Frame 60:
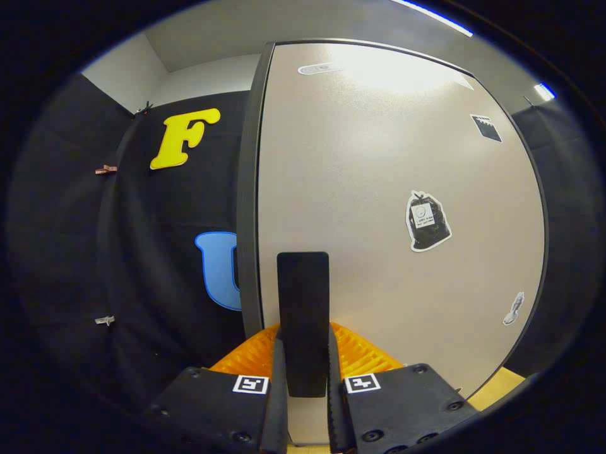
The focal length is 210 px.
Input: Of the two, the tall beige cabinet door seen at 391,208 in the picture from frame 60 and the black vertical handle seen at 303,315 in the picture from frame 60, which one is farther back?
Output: tall beige cabinet door
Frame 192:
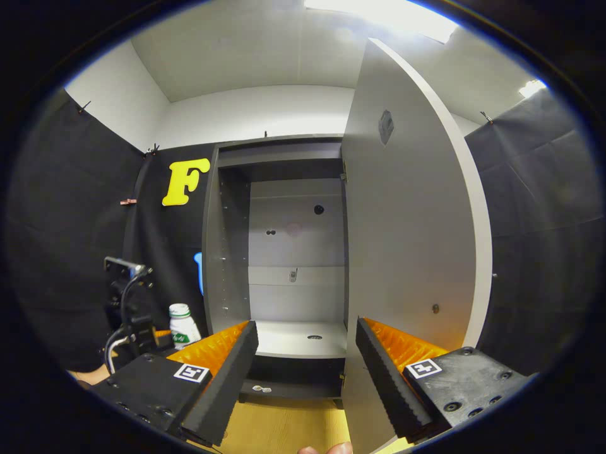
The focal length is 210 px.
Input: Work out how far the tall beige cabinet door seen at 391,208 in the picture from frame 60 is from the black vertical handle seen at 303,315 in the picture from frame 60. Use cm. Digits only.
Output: 10.3
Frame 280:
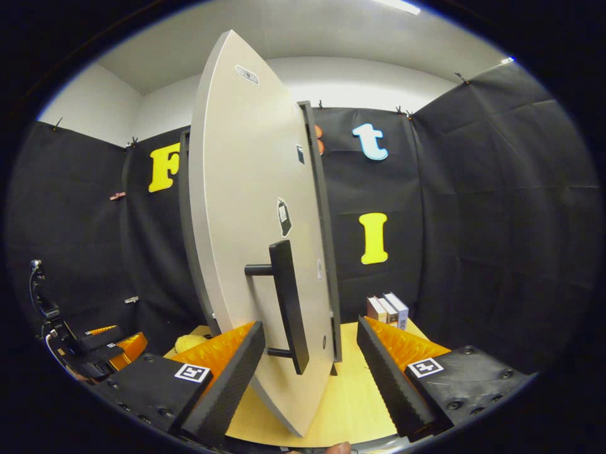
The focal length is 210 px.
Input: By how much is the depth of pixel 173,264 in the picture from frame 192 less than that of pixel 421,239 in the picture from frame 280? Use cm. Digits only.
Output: 36.0
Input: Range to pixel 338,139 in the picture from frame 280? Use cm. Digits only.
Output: 111.6
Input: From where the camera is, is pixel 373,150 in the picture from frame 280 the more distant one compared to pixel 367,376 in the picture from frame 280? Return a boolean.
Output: true
